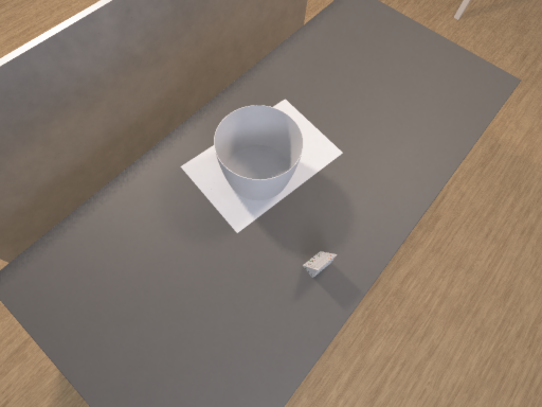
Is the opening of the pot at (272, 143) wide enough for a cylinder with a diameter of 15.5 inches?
No
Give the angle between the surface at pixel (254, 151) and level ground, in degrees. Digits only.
1
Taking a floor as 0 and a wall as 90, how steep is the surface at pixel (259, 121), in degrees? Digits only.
84
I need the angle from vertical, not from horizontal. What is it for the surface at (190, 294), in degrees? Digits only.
90
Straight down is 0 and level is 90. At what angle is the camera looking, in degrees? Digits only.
25
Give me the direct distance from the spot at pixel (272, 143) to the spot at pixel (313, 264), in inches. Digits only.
15.4
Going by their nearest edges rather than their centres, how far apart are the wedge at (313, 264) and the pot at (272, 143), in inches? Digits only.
7.9
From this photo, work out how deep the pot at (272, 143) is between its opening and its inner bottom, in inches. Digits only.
6.1
